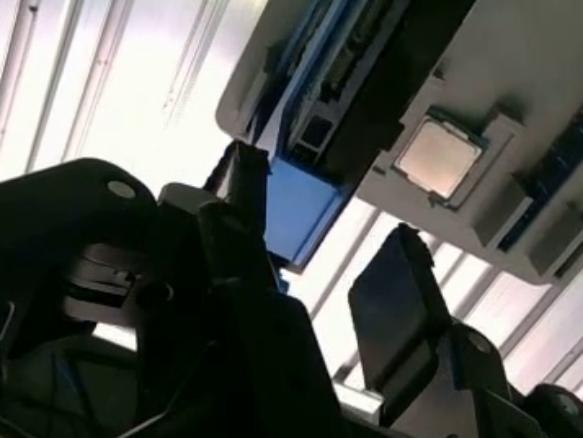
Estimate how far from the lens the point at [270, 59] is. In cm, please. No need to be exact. about 31 cm
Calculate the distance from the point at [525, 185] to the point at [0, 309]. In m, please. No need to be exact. about 0.30 m
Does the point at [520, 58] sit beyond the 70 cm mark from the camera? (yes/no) no
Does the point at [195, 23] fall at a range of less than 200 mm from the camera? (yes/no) no
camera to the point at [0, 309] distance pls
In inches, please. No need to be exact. about 3 in
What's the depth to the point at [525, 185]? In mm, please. about 331 mm
